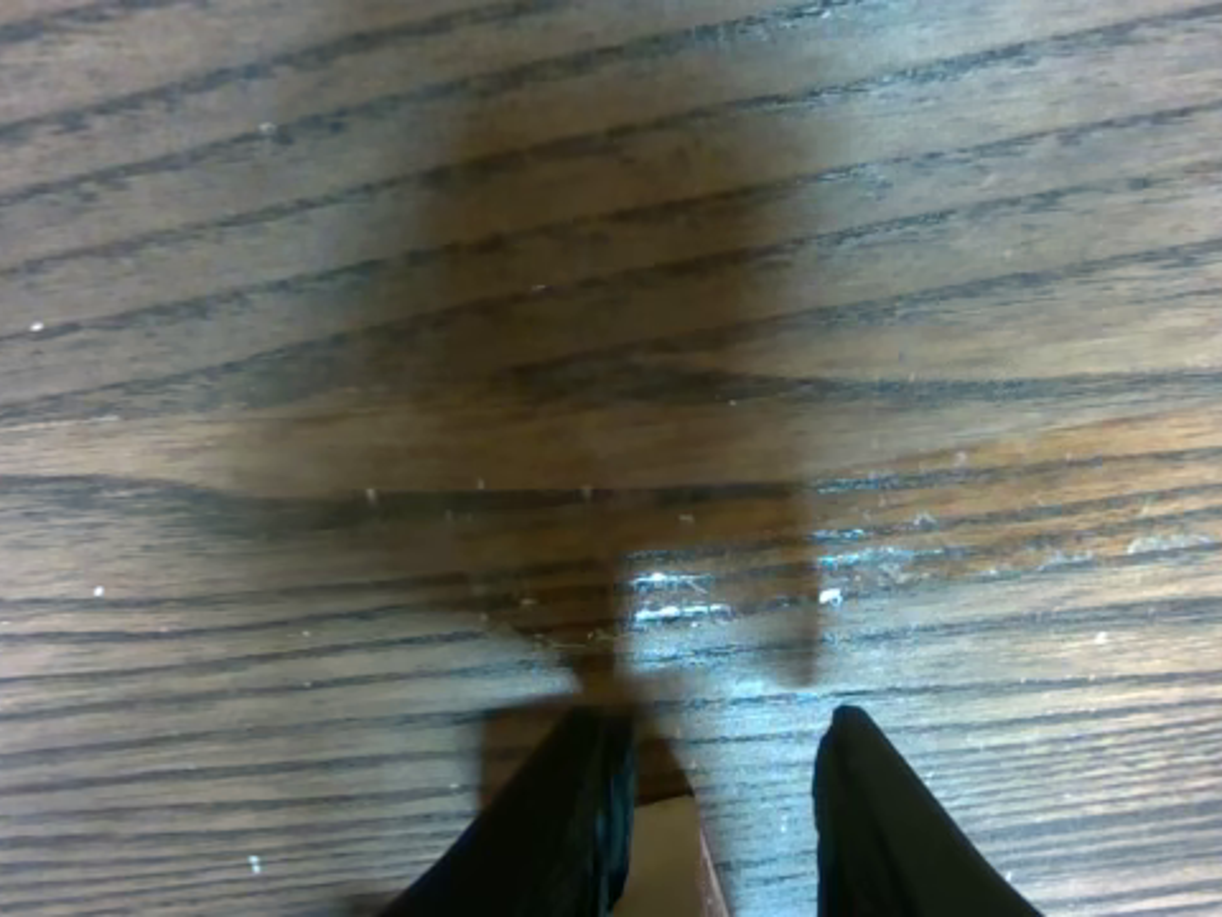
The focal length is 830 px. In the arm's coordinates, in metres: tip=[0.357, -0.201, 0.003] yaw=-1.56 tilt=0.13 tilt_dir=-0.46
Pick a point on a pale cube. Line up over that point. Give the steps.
Pale cube: pixel (665, 862)
Where the gripper would land: (685, 701)
Offset right in the picture: about -0.002 m
Offset up in the picture: about -0.018 m
Picture right, in the arm's axes = (cos(yaw), sin(yaw)) = (cos(-1.56), sin(-1.56)) = (0.011, -1.000)
Picture up, in the arm's axes = (-sin(yaw), cos(yaw)) = (1.000, 0.011)
Move = offset right * picture right + offset up * picture up = -0.002 * (0.011, -1.000) + (-0.018) * (1.000, 0.011) = (-0.018, 0.002) m
Target = tip + move = (0.357, -0.201) + (-0.018, 0.002) = (0.339, -0.199) m
Distance to move = sqrt((-0.018)^2 + 0.002^2) = 0.018 m
Lined up before moving (within 0.02 m)? 0.018 < 0.02, so yes
